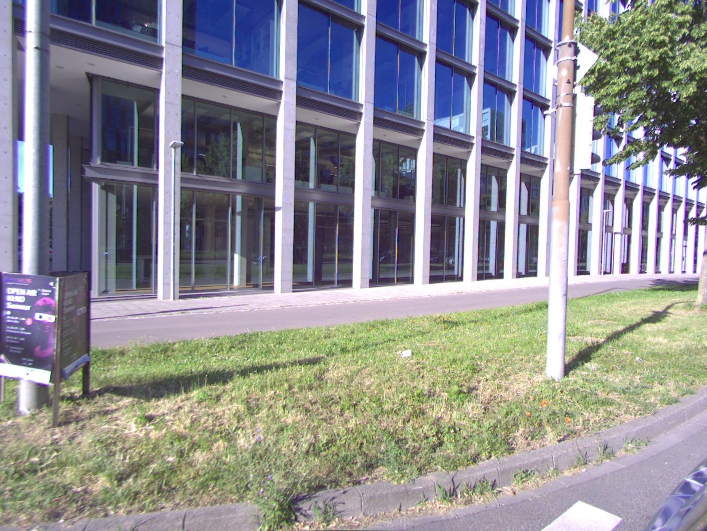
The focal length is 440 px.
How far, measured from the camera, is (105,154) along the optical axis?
551 inches

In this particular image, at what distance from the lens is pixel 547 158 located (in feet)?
89.2

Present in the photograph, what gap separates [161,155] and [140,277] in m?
5.09

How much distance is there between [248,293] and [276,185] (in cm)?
392

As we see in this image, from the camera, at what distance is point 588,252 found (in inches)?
1390

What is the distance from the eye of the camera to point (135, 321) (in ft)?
31.2

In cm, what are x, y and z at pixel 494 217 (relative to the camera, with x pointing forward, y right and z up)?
(2720, 871, 284)

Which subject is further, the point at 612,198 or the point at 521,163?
the point at 612,198

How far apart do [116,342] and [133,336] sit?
1.34ft

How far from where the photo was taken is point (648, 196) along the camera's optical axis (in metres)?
40.8

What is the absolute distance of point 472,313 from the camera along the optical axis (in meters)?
11.5

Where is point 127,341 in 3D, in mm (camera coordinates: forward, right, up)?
(7402, -3830, -1238)

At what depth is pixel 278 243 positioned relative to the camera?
16.0 metres

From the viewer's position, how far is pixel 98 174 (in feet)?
45.0

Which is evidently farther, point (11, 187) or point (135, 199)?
point (135, 199)

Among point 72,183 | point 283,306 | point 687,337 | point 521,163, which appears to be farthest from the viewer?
point 521,163

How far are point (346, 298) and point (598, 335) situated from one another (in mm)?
8172

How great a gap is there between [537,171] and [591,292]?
13.4m

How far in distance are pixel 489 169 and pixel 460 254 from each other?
18.2ft

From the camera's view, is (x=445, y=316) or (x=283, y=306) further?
(x=283, y=306)

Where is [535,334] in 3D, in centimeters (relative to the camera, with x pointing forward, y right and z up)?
(711, 293, -106)

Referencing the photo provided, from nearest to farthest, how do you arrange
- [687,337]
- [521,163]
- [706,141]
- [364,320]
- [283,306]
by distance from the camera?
1. [687,337]
2. [364,320]
3. [283,306]
4. [706,141]
5. [521,163]

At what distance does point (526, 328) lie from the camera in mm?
7693
